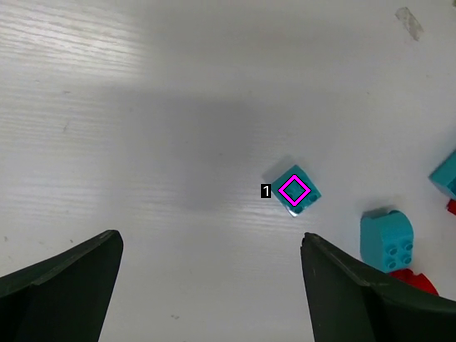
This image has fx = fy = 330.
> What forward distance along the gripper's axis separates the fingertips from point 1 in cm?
About 10.2 centimetres.
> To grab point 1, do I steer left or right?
Right.
